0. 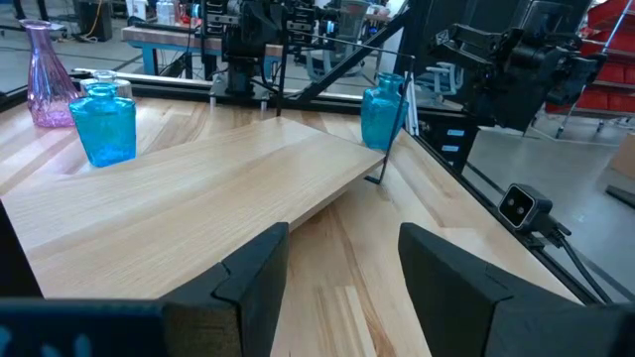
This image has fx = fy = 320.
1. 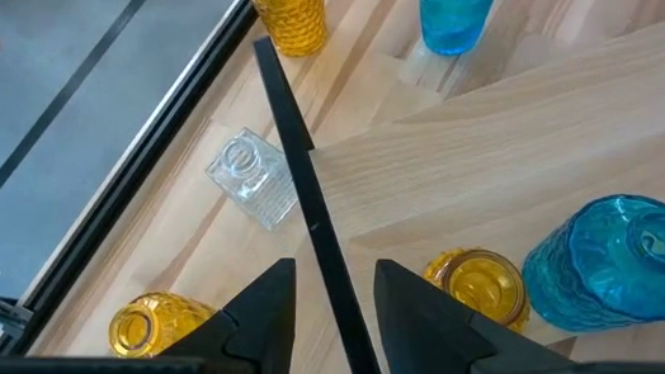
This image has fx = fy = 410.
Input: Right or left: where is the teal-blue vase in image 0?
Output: Left.
